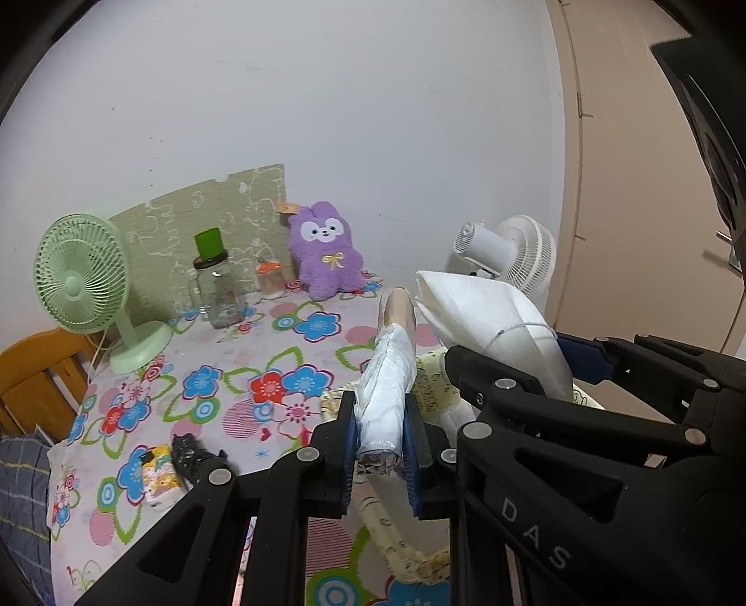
Which side edge of the frame is the white fan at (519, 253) closest to: right or left?
a. left
b. right
b
After releasing the purple plush bunny, which way in the camera image should the wrist move to get to the white fan, left or right?
a. right
b. left
a
If the flowered cloth at (245, 386) is the target, which direction of camera turn would correct the aim, right or left?
a. right
b. left
b
